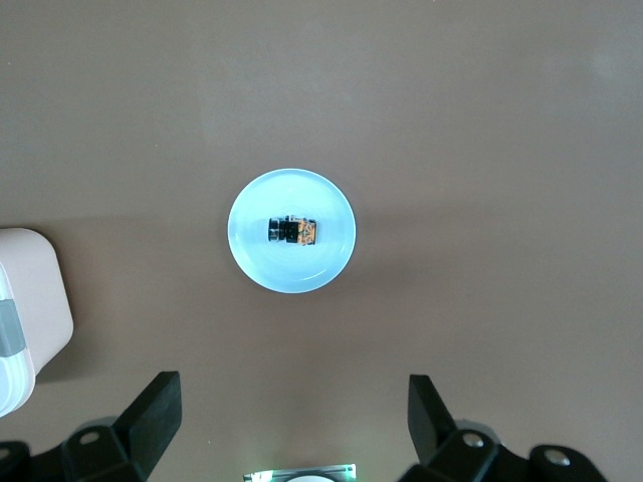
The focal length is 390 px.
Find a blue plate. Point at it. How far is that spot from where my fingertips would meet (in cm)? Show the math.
Where the fingertips would meet: at (298, 384), depth ≈ 16.4 cm
Blue plate: at (282, 266), depth ≈ 59.4 cm
Forward = object depth − fingertip depth = 59.4 − 16.4 = 43.0 cm
Right of the fingertips ≈ -5.2 cm
Down from the fingertips ≈ -2.3 cm
Total distance = √(forward² + right² + down²) = √(43.0² + (-5.2)² + (-2.3)²) = 43.4 cm
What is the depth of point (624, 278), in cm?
61.7
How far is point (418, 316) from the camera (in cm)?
62.1
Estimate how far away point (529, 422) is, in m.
0.67
